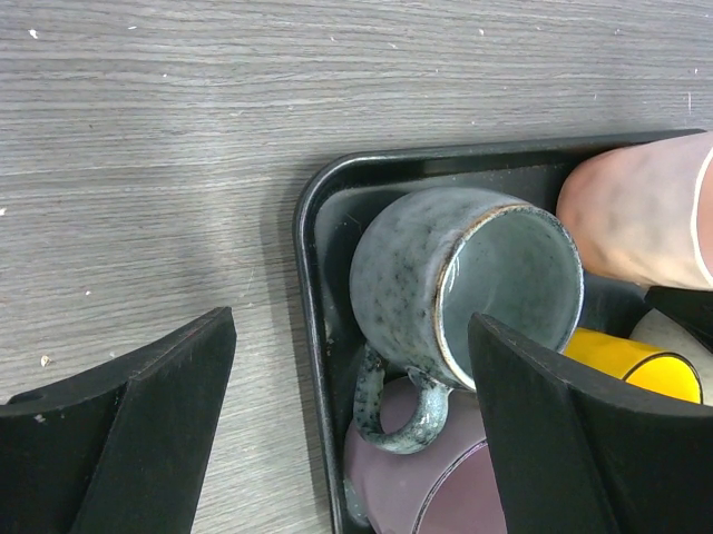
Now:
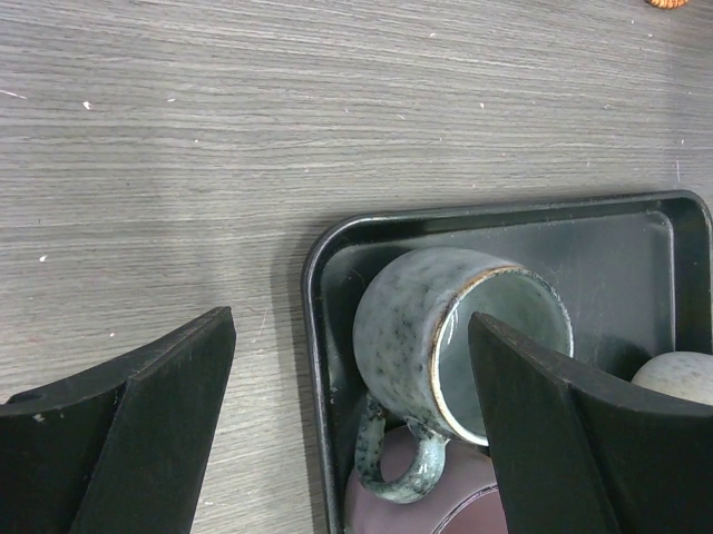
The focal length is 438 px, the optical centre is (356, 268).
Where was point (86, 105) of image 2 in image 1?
[33, 33]
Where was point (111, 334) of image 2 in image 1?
[87, 292]
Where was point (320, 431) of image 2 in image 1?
[316, 385]
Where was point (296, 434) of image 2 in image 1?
[292, 389]
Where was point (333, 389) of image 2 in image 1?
[330, 341]
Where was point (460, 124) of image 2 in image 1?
[458, 53]
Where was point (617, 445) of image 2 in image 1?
on the gripper
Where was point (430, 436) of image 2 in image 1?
[433, 386]
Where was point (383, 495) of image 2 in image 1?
[384, 446]
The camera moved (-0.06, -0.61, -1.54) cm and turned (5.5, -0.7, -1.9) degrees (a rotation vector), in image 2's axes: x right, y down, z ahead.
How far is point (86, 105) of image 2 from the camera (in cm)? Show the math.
In image 1: (33, 33)
Lens distortion: small
Corrected for the turn = (33, 33) rotated by (-5.5, 0.7, 1.9) degrees = (62, 77)
Parallax in y = 77 − 105 = -28 px
Pixels from centre = 77 − 268 = -191 px
Depth = (focal length × move down − pixels from centre × move ahead) / parallax = (438 × (-0.61) − (-191) × (-1.54)) / (-28) = (-267.18 − 294.14) / (-28) = -561.32 / (-28) = 20.0 cm
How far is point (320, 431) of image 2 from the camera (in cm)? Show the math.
In image 1: (316, 385)
Lens distortion: small
Corrected for the turn = (316, 385) rotated by (-5.5, 0.7, 1.9) degrees = (316, 430)
Parallax in x = 316 − 320 = -4 px, too small to triangulate
Depth ≈ 22.5 cm
